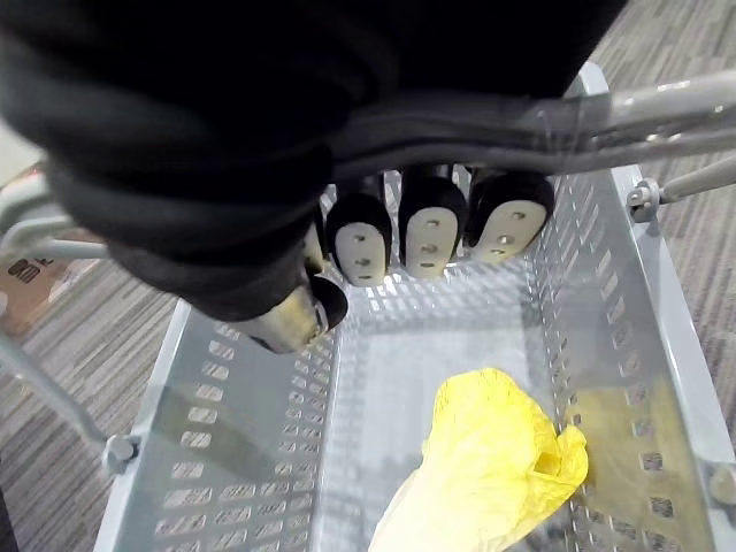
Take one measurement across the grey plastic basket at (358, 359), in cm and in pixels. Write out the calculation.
Real size: about 23.5 cm
Edge pixels: (159, 359), (703, 359)
Apparent size = 703 - 159 = 544 px
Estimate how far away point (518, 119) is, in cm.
6.3
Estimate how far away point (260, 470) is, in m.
0.24
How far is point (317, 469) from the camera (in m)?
0.30
